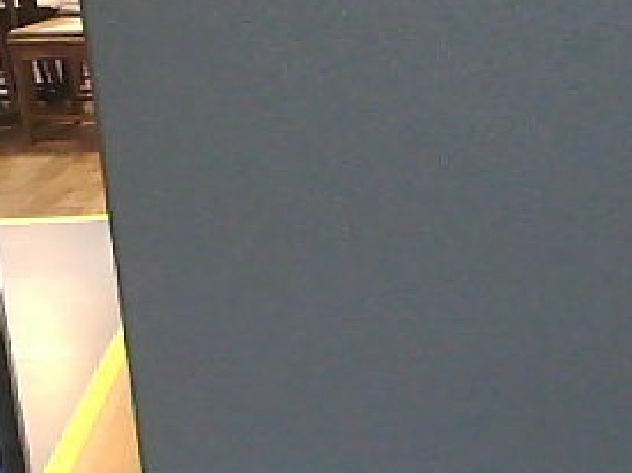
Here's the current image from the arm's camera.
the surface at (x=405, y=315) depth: 20.3 inches
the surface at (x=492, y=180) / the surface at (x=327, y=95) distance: 3.2 inches
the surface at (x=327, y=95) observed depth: 19.3 inches
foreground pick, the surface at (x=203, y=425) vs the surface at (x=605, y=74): The surface at (x=605, y=74)
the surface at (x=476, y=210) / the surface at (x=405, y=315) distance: 2.4 inches
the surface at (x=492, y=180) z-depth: 19.3 inches
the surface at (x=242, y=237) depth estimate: 20.4 inches
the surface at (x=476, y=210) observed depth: 19.5 inches
